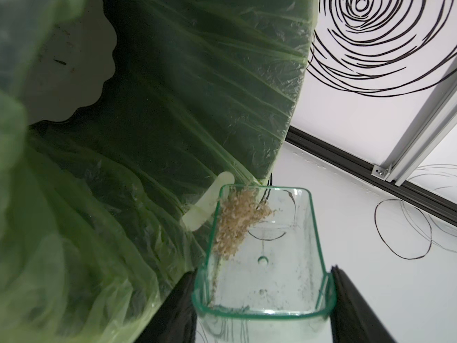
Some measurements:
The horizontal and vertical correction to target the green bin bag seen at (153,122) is 11.4 centimeters to the left and 0.4 centimeters up.
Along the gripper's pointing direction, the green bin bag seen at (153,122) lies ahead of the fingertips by 16.0 centimeters.
